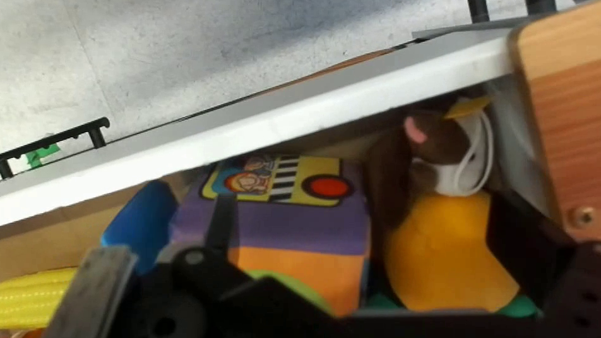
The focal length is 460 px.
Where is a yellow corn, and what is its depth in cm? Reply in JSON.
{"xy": [17, 304], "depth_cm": 27.6}
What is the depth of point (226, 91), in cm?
75.1
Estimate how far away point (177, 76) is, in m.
0.759
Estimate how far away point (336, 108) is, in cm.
18.1
